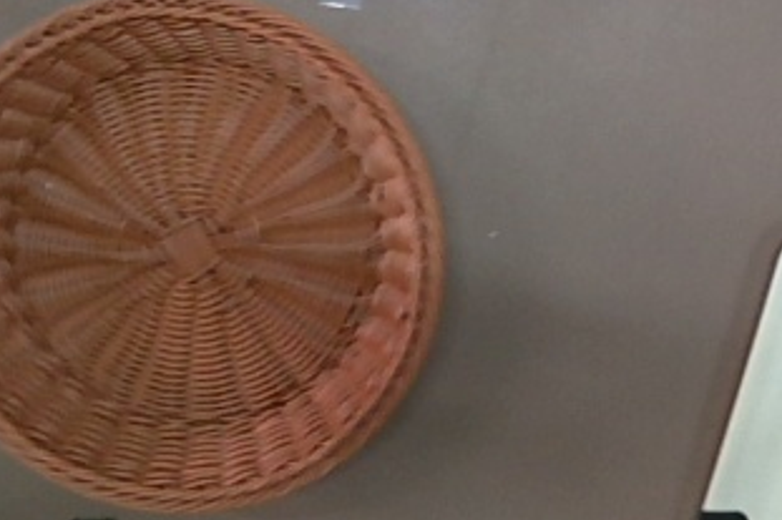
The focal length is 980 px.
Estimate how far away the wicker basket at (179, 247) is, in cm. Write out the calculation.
Real span ≈ 29.2 cm
Opposite edges: (61, 16), (296, 486)
Span in the image = √((296 − 61)² + (486 − 16)²) = 525 px
Distance = focal length × real span / span in the image = 980 × 29.2 / 525 = 54.5 cm
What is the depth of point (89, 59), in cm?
55.3
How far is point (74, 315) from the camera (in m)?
0.588
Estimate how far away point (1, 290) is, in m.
0.576
